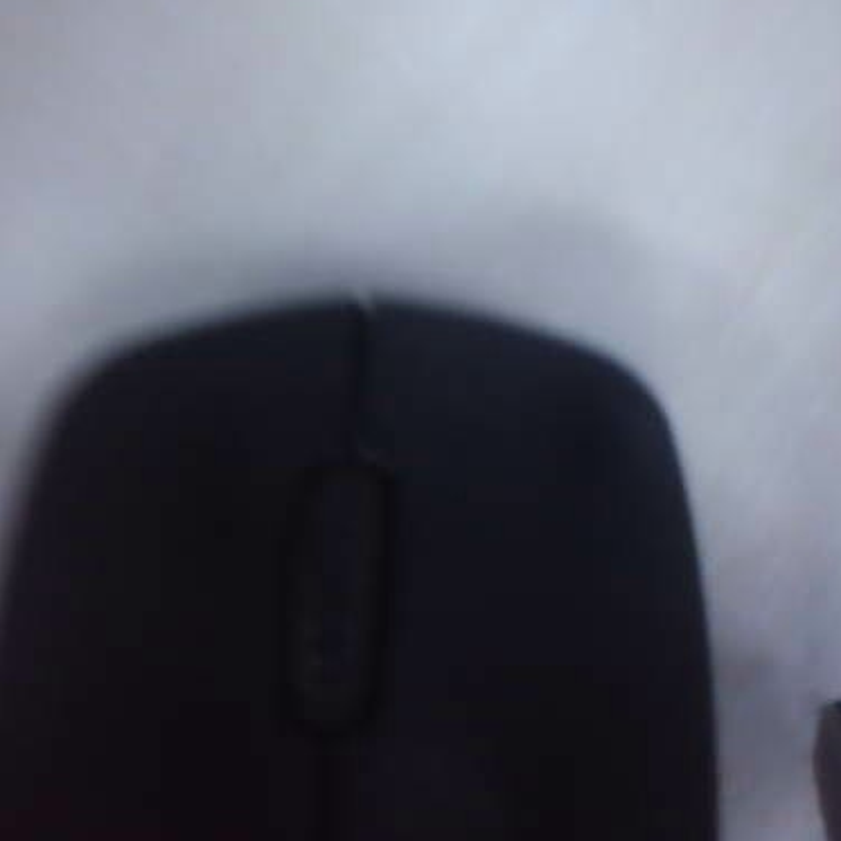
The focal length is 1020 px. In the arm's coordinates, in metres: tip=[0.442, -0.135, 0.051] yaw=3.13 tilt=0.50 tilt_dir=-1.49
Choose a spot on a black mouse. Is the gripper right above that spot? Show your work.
Black mouse: pixel (368, 576)
Spot straight below the gripper: (421, 717)
Offset right in the image ≈ -0.004 m
Offset up in the image ≈ 0.014 m
Image right, in the arm's axes = (cos(yaw), sin(yaw)) = (cos(3.13), sin(3.13)) = (-1.000, 0.012)
Image up, in the arm's axes = (-sin(yaw), cos(yaw)) = (-0.012, -1.000)
Move = offset right * image right + offset up * image up = -0.004 * (-1.000, 0.012) + 0.014 * (-0.012, -1.000) = (0.004, -0.014) m
Target = tip + move = (0.442, -0.135) + (0.004, -0.014) = (0.446, -0.149) m
Length of the move = sqrt(0.004^2 + (-0.014)^2) = 0.015 m
Lined up (within 0.02 m)? 0.015 < 0.02, so yes
